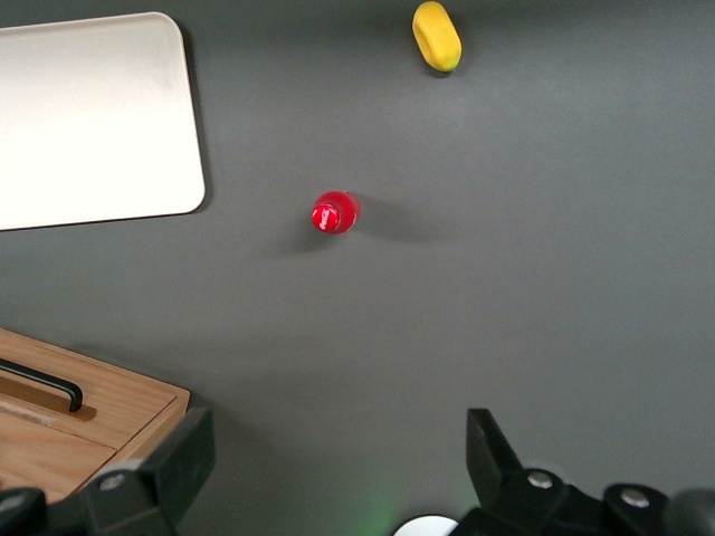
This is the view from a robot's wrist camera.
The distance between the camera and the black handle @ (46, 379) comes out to 554 mm.
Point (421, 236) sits 621 mm from the camera.
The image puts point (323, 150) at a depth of 602 mm.
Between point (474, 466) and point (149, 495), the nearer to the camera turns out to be point (149, 495).
